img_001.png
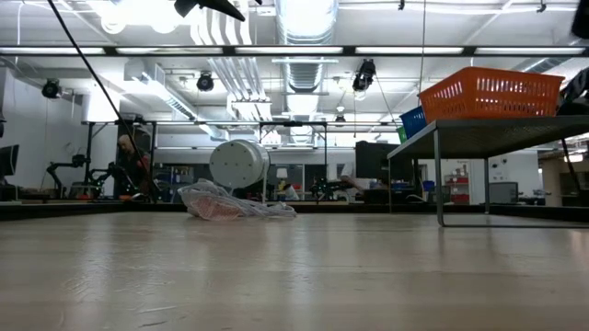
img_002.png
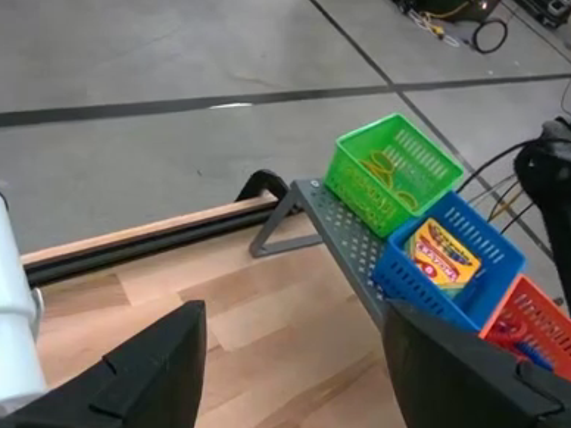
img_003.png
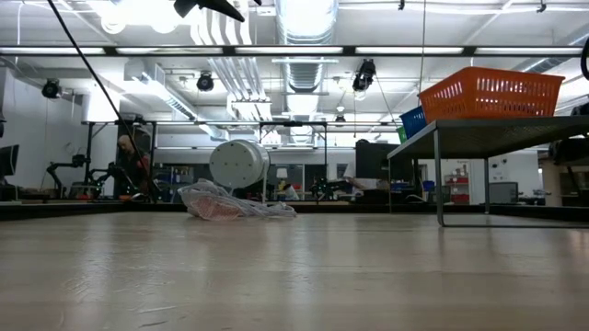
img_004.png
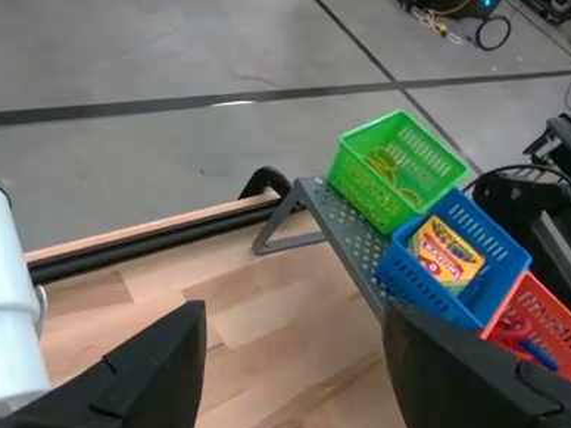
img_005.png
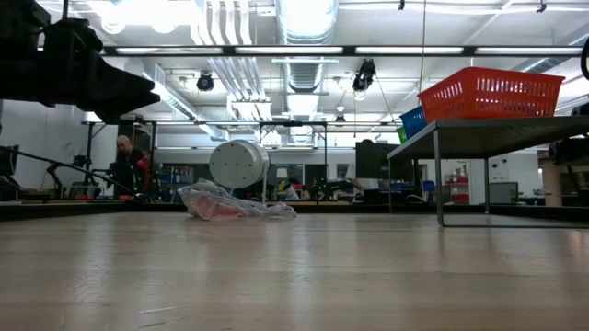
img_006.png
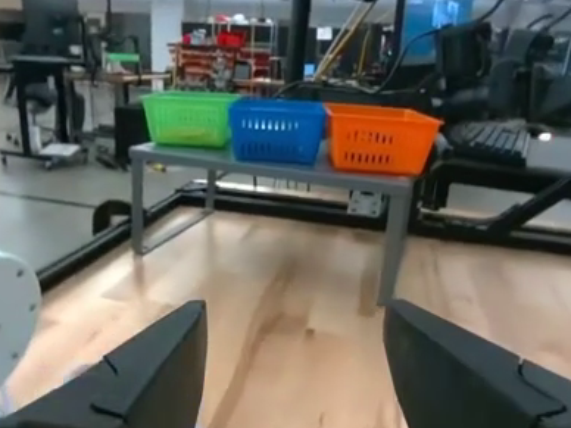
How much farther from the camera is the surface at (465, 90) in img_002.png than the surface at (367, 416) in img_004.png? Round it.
3.3 m.
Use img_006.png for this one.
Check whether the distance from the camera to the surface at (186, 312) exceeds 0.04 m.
Yes.
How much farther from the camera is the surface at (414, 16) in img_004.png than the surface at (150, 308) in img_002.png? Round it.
3.8 m.
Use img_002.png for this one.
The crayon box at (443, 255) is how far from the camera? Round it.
Roughly 0.5 m.
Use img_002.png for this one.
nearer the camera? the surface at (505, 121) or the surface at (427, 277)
The surface at (427, 277).
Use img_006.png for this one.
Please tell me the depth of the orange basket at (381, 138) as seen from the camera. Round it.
Roughly 0.5 m.
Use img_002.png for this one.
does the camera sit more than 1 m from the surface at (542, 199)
No.
